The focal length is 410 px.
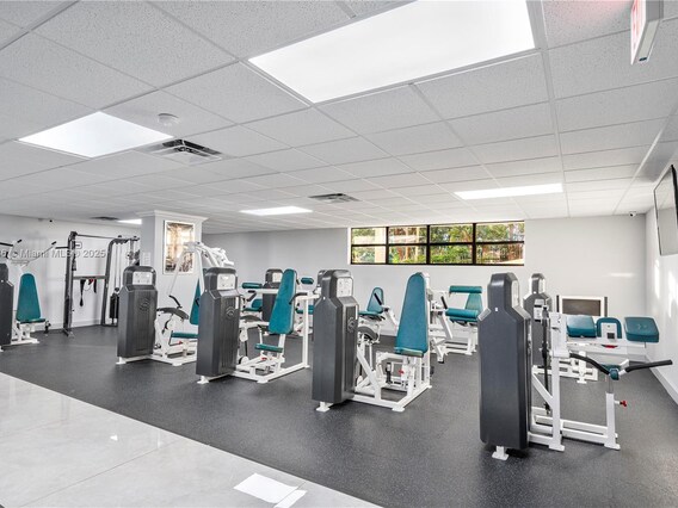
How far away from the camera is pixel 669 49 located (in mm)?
1873

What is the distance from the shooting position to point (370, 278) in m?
9.45

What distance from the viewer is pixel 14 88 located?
2.38m

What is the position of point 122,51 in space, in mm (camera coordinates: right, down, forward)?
(-1040, -970, 1968)

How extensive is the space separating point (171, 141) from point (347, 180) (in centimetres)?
197

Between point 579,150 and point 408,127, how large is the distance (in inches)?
61.4

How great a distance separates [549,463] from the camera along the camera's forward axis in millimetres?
3015

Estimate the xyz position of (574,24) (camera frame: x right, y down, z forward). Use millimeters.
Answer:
(973, -950, 1719)

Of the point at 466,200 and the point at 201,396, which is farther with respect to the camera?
the point at 466,200

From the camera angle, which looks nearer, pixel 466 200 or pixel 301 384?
pixel 301 384

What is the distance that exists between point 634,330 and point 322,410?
2.80 m

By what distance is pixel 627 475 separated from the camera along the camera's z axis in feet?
9.33

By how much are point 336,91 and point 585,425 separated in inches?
133

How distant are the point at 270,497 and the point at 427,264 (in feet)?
22.7

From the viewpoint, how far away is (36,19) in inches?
67.6

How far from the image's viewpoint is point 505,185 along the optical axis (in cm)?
482

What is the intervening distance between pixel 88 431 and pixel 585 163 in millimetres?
4931

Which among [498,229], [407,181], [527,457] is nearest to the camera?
[527,457]

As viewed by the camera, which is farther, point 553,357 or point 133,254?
point 133,254

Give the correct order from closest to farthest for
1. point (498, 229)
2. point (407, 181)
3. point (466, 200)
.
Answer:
point (407, 181) < point (466, 200) < point (498, 229)

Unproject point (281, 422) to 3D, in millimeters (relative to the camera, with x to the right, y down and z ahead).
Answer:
(-519, 1508, 3684)

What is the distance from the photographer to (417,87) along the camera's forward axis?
236 cm

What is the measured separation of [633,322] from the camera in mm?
3485
